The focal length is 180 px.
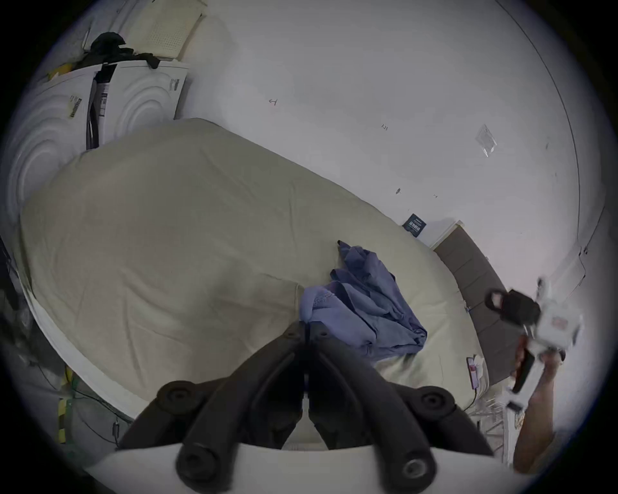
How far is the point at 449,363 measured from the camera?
452mm

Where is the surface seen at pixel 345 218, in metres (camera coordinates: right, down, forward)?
(0.154, -0.125, 0.753)

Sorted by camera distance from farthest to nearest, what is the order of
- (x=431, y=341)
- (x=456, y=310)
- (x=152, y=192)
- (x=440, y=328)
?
(x=456, y=310), (x=440, y=328), (x=431, y=341), (x=152, y=192)

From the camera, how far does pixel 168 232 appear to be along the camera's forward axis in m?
0.300

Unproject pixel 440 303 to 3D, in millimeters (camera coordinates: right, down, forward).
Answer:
(616, 259, 688)

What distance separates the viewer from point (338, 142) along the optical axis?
95.8 centimetres

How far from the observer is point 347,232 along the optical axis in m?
0.661

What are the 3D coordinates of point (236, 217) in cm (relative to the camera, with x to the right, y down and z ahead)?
(-18.0, -7.5, 42.5)

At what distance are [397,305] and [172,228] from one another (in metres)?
0.561

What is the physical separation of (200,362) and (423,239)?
1592 mm

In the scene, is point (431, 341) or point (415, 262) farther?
point (415, 262)

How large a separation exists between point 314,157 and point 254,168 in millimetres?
502

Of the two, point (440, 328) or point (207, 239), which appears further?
point (440, 328)

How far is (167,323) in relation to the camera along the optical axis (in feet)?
0.682

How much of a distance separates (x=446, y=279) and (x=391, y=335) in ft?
2.866

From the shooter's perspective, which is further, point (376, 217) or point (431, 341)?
point (376, 217)

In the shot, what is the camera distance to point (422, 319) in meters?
0.539

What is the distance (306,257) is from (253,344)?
0.255 metres

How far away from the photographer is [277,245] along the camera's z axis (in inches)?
17.13

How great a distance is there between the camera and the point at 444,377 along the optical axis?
0.397 metres

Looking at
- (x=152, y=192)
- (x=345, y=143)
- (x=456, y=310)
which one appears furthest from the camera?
(x=345, y=143)

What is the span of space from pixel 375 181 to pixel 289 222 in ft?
2.705

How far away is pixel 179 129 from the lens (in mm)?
608
